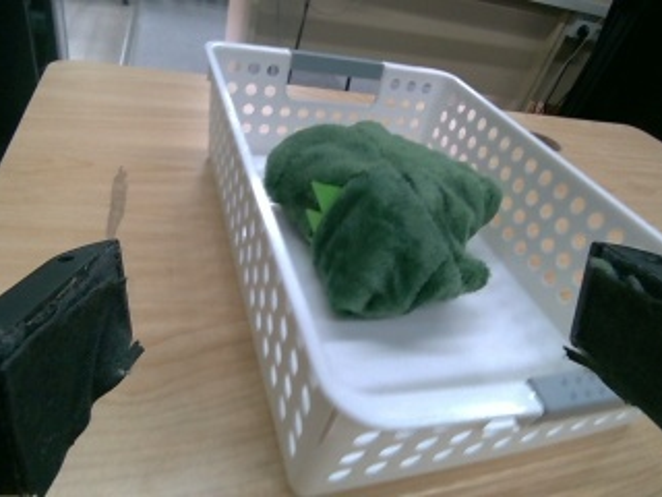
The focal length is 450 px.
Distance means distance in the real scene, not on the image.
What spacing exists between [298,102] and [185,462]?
0.897ft

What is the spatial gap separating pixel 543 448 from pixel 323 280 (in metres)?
0.135

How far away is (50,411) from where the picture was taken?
6.1 cm

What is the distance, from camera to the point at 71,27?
2.203 meters

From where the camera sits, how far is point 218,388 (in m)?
0.201

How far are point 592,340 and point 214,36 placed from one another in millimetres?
2952

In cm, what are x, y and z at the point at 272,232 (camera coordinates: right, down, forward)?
(-2.2, -0.6, 16.3)

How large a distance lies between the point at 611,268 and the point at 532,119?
0.612 metres

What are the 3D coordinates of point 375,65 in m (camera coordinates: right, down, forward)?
(0.035, -0.146, 0.359)

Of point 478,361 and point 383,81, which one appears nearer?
point 478,361

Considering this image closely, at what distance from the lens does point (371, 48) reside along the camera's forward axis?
162.4 centimetres

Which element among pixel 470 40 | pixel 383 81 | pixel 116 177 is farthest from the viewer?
pixel 470 40

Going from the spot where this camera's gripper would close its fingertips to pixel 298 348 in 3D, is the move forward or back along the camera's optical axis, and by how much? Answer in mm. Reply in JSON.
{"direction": "forward", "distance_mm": 36}

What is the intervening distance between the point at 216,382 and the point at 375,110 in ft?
0.879

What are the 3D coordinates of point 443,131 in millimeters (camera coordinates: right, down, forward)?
(96, -100, 390)

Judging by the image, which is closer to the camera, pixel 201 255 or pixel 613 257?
pixel 613 257

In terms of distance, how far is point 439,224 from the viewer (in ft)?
0.816

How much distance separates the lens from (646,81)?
137.6 centimetres

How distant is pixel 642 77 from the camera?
1.385 metres

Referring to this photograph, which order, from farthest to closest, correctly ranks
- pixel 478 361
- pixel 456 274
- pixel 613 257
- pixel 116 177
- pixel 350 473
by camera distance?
pixel 116 177, pixel 478 361, pixel 456 274, pixel 350 473, pixel 613 257

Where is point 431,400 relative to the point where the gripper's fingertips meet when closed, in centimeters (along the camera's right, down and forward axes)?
(2.4, 3.6, 1.3)

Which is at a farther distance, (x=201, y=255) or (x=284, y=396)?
(x=201, y=255)

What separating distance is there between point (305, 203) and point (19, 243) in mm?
161

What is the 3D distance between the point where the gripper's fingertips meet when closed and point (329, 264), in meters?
0.128

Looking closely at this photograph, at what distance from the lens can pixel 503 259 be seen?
330 millimetres

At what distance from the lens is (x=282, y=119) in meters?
0.357

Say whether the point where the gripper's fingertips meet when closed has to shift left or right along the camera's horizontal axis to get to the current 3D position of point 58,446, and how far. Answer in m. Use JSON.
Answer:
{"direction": "left", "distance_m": 0.044}
